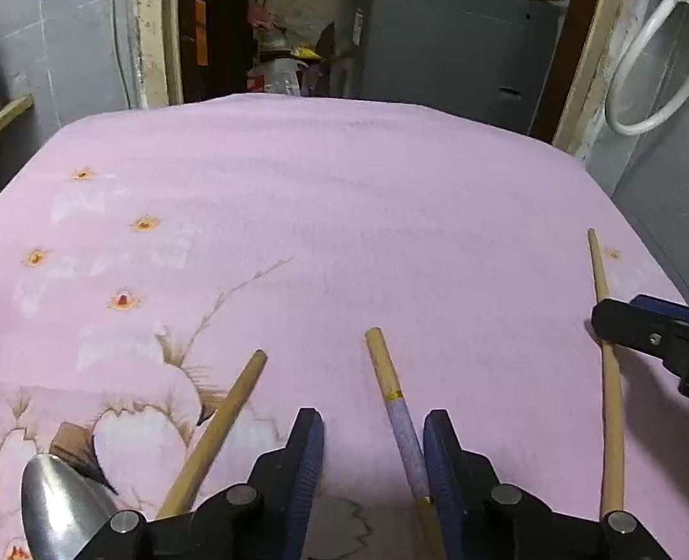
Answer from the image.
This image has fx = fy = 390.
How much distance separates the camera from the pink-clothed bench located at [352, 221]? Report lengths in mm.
198 mm
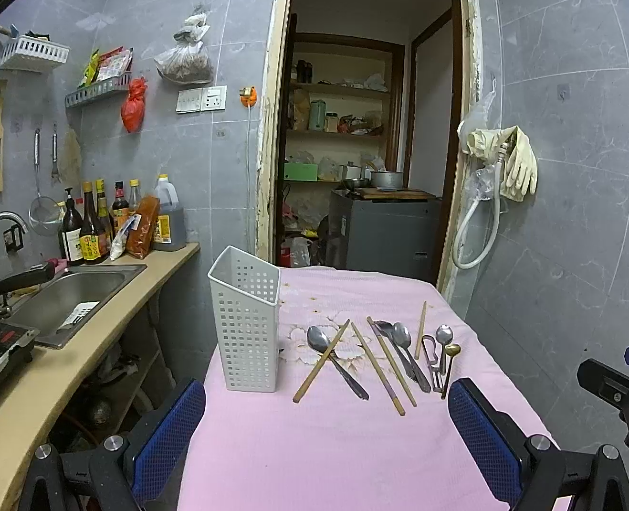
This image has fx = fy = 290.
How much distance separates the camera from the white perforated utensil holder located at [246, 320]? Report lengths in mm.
322 mm
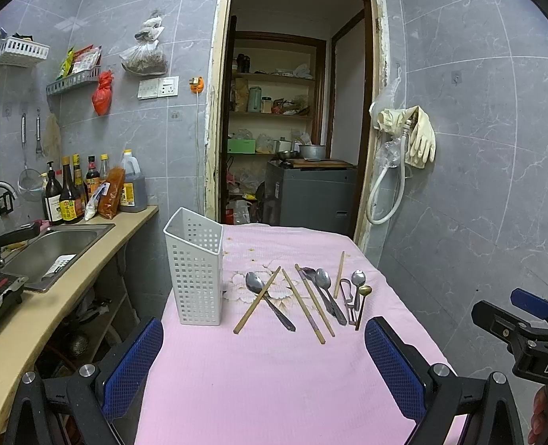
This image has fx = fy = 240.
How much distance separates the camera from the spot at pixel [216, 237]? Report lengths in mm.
426 mm
